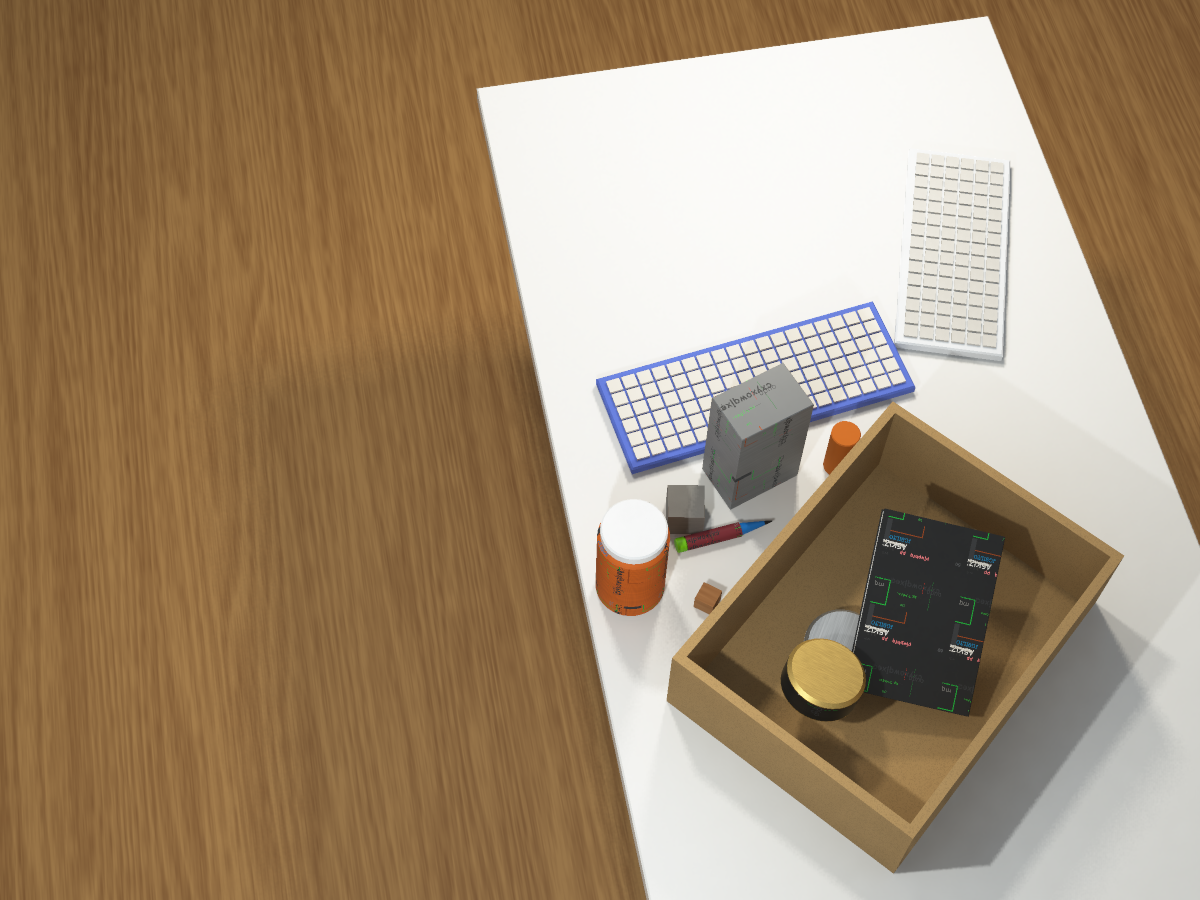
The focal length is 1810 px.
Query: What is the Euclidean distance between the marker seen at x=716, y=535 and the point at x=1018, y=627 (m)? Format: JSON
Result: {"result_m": 0.35}
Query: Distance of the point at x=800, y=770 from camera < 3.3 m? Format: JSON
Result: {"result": true}
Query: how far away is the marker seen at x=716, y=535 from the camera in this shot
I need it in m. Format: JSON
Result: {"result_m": 2.05}
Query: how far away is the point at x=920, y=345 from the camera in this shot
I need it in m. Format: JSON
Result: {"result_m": 2.18}
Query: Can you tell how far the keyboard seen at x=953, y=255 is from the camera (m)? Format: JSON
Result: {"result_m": 2.24}
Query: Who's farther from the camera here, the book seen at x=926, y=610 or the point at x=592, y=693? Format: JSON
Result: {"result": "point at x=592, y=693"}
